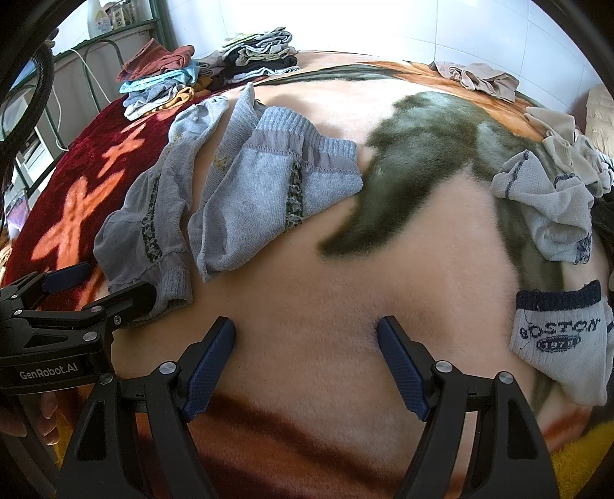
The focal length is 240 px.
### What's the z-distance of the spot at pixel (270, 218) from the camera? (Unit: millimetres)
121 mm

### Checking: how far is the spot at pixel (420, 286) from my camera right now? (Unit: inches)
4.4 in

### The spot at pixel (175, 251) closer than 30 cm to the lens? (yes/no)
Yes

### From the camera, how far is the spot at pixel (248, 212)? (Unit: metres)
0.120 m

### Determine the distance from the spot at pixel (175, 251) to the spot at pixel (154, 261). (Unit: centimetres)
1.8 cm

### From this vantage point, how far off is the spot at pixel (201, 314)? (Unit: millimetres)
116 mm

